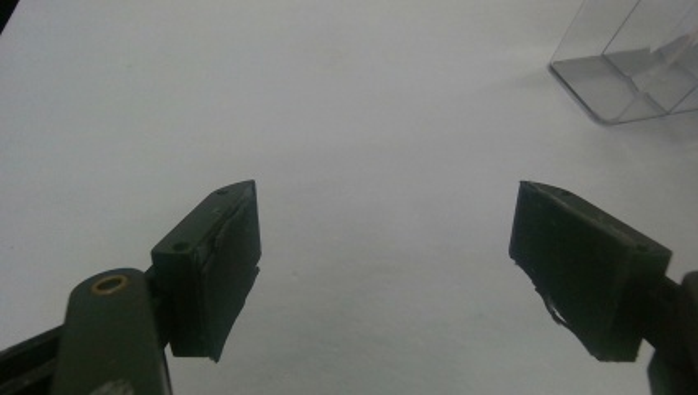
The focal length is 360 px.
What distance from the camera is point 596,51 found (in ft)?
0.68

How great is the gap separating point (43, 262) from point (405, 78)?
198 mm

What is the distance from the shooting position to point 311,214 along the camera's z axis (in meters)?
0.16

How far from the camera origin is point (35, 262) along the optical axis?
13.9 centimetres

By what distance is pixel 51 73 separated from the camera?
20.4cm

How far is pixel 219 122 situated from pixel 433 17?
0.568 feet

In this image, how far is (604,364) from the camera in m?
0.13

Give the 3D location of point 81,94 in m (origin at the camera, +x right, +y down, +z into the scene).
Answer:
(-0.147, -0.057, 0.195)

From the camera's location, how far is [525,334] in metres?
0.13

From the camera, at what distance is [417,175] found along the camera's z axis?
17.3 cm

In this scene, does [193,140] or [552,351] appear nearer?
[552,351]

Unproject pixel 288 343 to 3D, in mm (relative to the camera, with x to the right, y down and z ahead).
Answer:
(-21, 52, 127)

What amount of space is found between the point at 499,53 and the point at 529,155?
0.09 m

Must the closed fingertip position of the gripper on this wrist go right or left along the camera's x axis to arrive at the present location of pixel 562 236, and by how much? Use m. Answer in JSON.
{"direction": "right", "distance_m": 0.038}

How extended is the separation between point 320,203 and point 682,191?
0.580 ft

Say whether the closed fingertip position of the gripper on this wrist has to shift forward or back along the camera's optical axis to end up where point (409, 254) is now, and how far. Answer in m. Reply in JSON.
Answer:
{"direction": "forward", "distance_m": 0.037}

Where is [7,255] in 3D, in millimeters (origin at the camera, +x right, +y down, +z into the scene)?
(-135, 23, 141)

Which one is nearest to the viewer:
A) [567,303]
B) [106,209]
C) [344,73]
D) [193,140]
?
[567,303]

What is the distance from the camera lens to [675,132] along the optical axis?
0.650ft

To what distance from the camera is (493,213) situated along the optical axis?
0.531 ft

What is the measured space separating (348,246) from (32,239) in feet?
0.42

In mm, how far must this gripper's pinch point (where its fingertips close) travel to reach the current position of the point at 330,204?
53

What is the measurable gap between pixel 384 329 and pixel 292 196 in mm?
70

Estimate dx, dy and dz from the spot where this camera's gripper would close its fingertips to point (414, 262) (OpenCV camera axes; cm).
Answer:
(1.7, 2.5, 3.5)

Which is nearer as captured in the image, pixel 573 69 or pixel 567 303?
pixel 567 303

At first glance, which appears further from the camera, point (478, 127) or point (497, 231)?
point (478, 127)

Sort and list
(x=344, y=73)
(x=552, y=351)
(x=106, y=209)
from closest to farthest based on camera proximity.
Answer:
(x=552, y=351) → (x=106, y=209) → (x=344, y=73)
